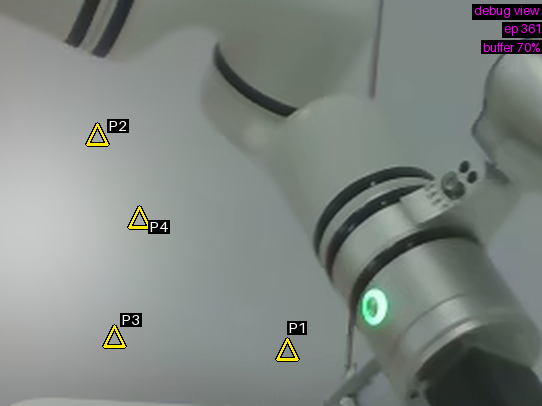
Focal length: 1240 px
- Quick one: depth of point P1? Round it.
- 86 cm
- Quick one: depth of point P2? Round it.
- 82 cm
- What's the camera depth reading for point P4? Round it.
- 84 cm
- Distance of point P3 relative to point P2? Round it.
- 14 cm
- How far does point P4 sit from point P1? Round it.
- 14 cm
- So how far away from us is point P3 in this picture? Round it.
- 86 cm
